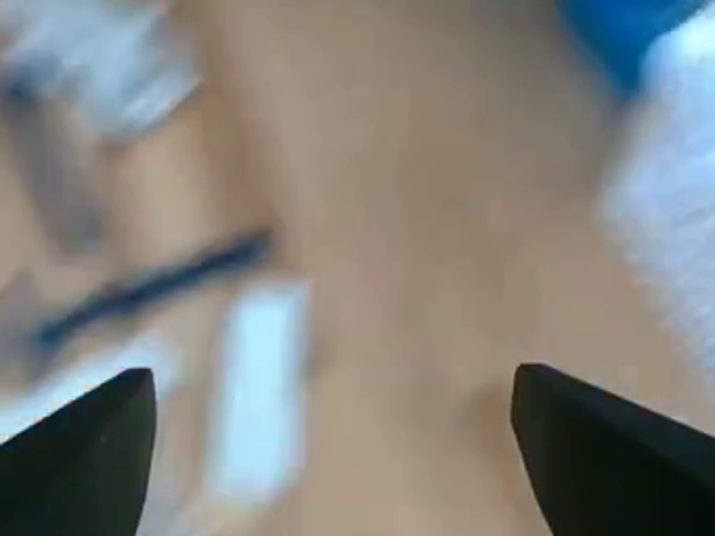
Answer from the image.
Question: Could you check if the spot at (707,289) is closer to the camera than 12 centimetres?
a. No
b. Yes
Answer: a

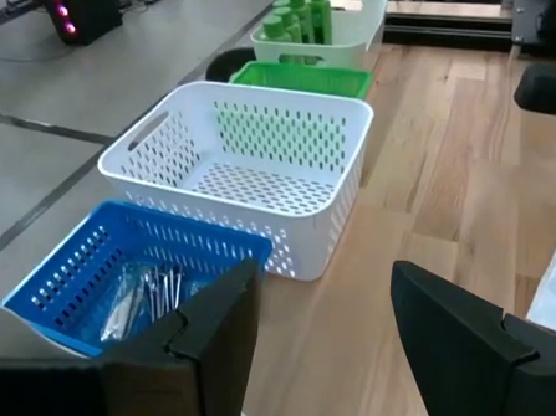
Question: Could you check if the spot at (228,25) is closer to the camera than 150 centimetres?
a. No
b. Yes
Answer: a

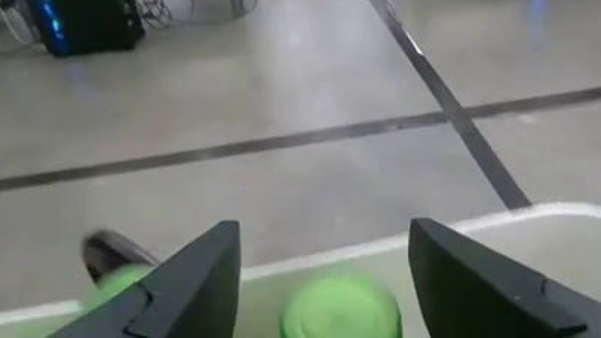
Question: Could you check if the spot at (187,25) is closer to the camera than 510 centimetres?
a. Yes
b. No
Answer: a

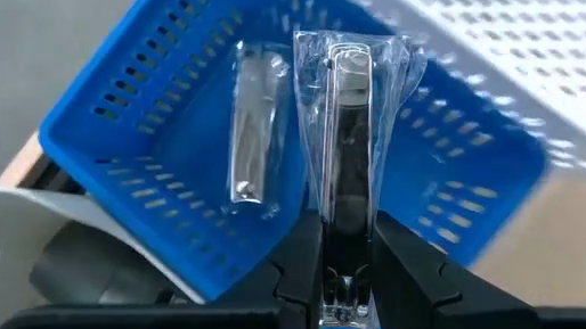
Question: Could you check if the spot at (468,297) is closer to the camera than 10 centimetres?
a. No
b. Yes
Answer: b

